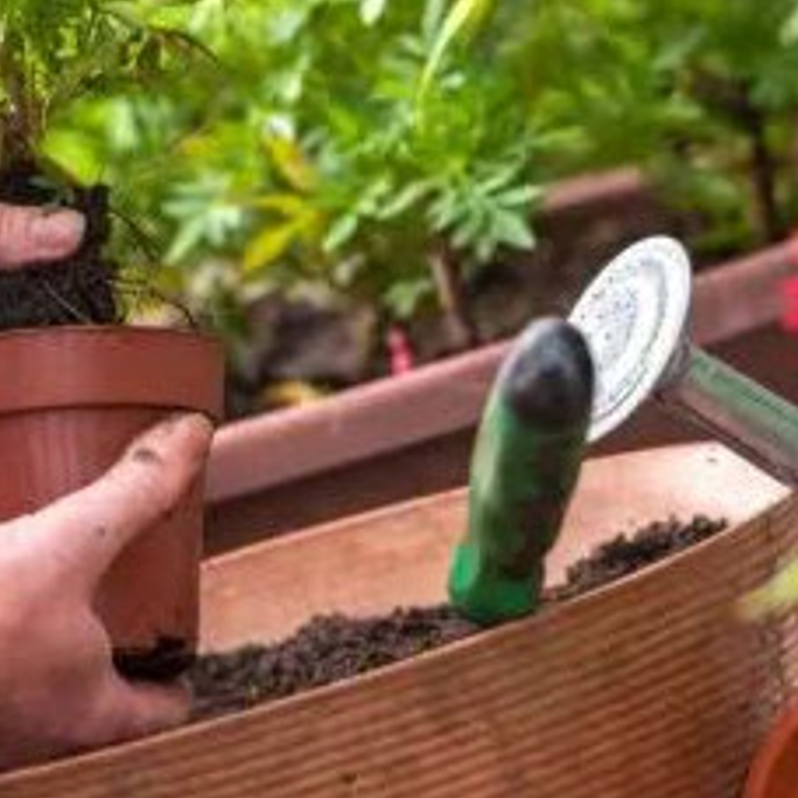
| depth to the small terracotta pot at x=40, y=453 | 7 ft |
